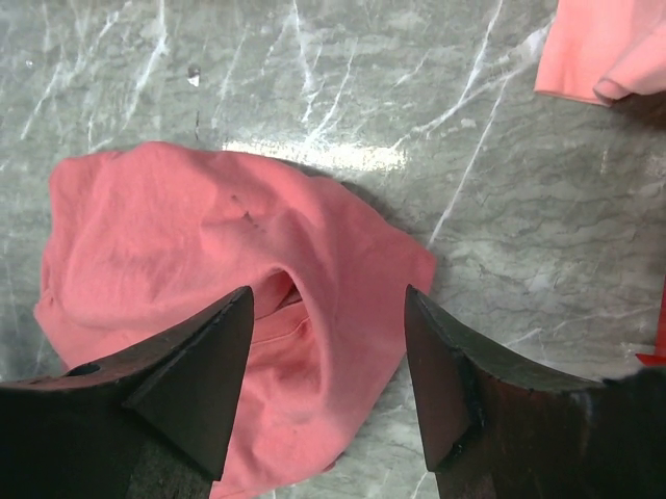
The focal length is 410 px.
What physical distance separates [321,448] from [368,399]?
4.7 cm

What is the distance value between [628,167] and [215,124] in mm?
270

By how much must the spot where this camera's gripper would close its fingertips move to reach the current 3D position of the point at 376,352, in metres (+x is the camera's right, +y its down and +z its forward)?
(0.025, 0.042, 0.083)

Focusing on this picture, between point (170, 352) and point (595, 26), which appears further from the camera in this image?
point (595, 26)

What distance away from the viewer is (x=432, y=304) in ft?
0.403

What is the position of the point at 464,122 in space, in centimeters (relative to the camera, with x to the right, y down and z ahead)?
(7.5, -7.7, 24.9)

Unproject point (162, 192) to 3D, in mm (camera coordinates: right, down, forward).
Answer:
(-118, -36, 269)

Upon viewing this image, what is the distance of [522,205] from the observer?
0.803 feet

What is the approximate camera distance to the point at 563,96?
229 millimetres

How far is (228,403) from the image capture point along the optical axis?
0.116 metres

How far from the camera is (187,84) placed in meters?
0.309

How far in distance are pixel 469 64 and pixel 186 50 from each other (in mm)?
207

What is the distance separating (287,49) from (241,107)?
0.052 metres

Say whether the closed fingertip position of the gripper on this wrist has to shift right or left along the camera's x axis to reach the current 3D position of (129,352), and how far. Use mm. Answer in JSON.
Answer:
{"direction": "left", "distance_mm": 41}

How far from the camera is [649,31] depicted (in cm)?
15.4

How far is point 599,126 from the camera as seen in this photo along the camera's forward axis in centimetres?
22.7

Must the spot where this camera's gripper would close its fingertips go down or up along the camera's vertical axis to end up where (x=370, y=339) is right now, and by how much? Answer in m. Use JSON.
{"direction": "down", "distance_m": 0.033}

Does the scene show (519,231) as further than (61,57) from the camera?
No

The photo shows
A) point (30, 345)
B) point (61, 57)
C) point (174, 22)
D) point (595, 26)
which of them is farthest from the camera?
point (30, 345)

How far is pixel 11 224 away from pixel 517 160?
44.8 cm

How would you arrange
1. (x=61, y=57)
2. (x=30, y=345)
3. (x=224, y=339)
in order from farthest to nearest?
(x=30, y=345) > (x=61, y=57) > (x=224, y=339)

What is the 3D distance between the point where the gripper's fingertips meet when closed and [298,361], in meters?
0.112

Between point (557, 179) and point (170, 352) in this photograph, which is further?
point (557, 179)

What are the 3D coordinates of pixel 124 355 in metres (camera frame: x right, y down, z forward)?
(-0.046, 0.023, 0.086)

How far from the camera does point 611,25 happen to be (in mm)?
213

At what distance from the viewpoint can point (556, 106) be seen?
0.233m

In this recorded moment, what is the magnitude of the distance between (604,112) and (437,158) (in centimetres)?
9.4
